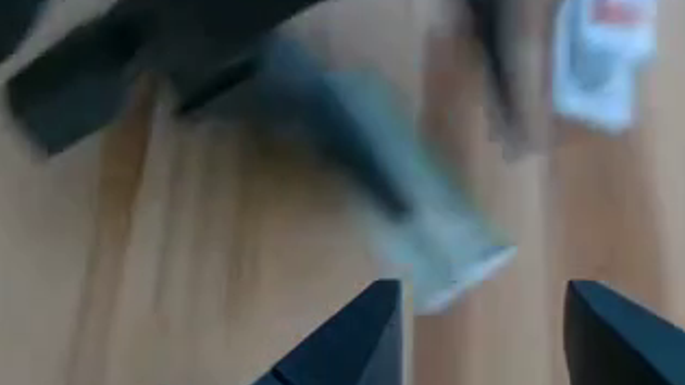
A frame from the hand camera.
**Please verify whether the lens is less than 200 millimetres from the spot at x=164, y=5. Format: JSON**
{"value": true}

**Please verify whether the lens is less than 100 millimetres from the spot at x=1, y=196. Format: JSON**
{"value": false}

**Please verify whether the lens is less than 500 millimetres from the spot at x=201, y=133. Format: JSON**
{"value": true}

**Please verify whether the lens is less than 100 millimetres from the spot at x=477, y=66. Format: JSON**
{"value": false}

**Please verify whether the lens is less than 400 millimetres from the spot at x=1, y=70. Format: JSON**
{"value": true}

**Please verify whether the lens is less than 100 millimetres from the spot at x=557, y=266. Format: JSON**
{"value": false}

